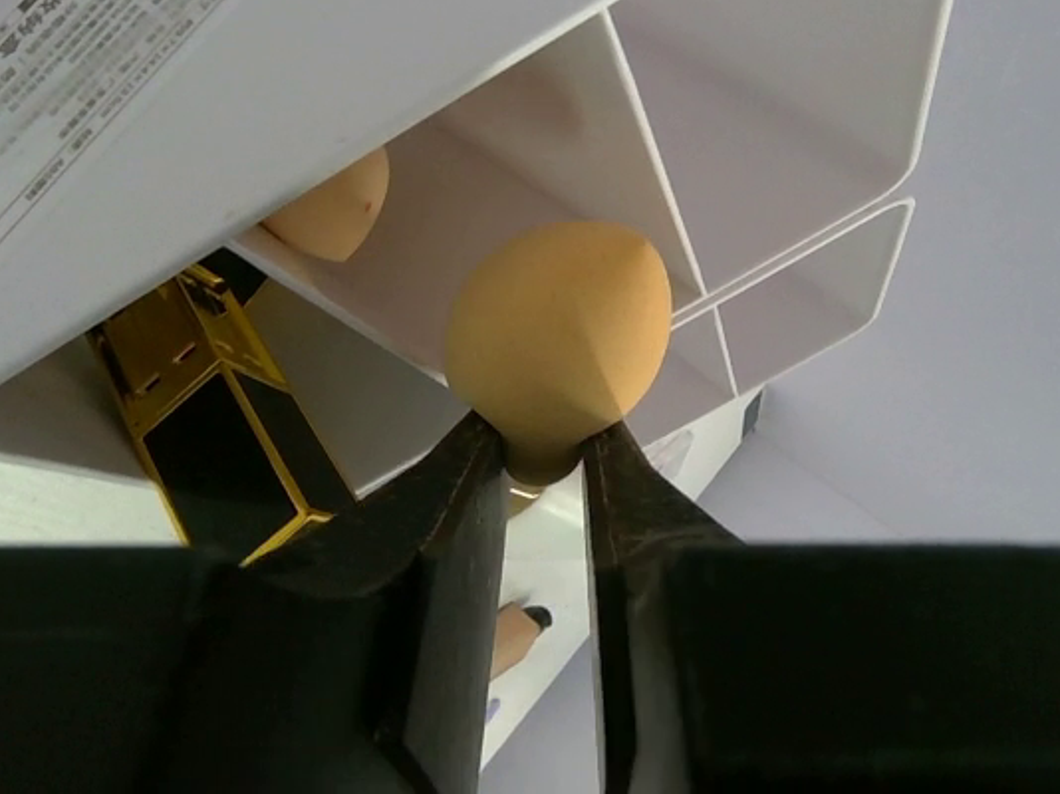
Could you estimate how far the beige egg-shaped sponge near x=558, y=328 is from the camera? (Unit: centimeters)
11.6 centimeters.

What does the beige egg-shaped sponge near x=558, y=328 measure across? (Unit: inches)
1.5 inches.

